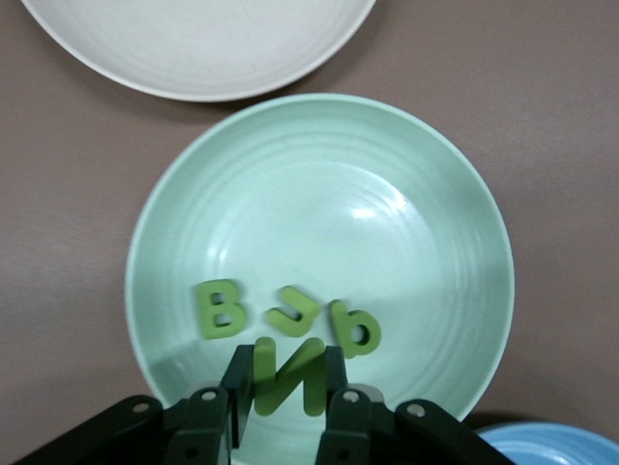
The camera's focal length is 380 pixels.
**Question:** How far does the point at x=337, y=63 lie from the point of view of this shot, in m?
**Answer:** 0.213 metres

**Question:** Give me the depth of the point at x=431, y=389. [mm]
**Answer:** 207 millimetres

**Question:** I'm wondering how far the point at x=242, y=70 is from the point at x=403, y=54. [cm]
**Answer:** 9.3 centimetres

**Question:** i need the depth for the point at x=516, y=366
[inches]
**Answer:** 8.8 inches

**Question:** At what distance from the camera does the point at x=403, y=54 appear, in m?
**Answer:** 0.216 metres

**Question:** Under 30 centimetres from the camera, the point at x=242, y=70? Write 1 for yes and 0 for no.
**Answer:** 1

